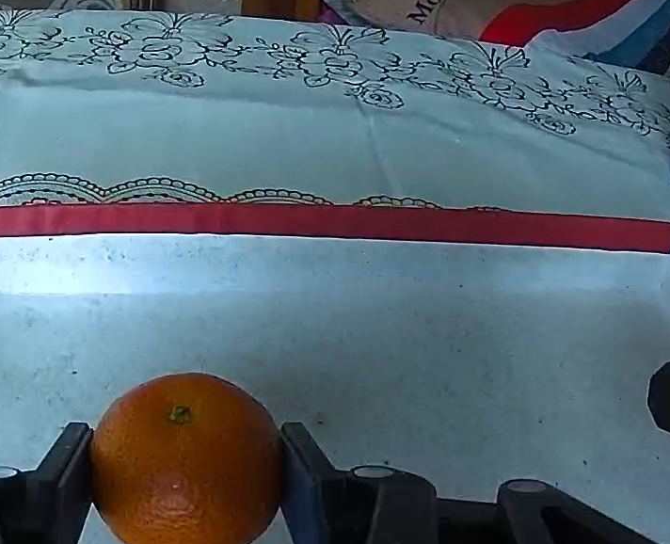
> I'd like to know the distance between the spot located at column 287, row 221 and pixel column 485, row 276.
~8.6 centimetres
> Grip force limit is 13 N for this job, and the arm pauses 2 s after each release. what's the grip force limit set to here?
13 N
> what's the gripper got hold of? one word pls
Orange
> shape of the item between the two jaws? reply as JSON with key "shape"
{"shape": "round"}
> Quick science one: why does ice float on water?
Ice floats because it is less dense than liquid water.
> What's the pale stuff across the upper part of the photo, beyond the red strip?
It's a pale cloth with dark outlined flowers printed on it.
